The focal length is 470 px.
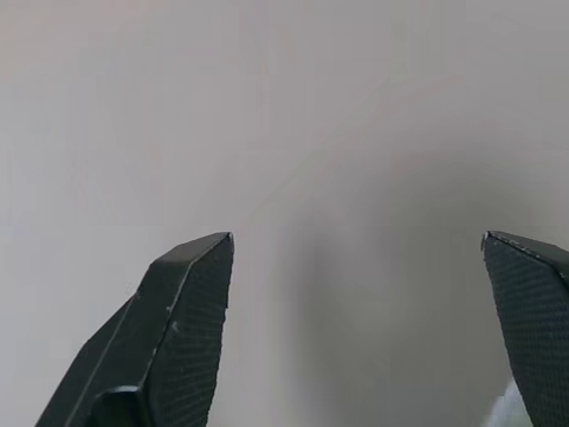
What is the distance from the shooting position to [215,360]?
0.087m

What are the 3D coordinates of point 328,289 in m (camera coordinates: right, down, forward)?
(0.014, 0.024, 0.151)

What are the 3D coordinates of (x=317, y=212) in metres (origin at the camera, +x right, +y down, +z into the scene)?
(0.012, 0.000, 0.167)

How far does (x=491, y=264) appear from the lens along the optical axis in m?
0.098

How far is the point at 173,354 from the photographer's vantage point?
6.7 cm

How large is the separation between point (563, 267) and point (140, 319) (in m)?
0.066

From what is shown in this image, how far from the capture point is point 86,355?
0.065 meters

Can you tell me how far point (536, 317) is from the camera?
7.7 cm

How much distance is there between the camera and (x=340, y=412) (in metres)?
0.125

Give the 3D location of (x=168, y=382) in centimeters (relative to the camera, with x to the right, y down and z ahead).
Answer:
(-1.6, 2.3, 6.5)

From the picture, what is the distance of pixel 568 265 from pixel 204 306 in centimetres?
6.1

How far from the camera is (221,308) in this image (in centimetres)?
9.4

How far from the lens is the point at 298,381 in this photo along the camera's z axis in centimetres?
13.3

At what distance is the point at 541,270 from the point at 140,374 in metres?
0.063

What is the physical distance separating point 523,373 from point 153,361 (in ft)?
0.216

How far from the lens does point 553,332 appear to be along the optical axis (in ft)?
0.235
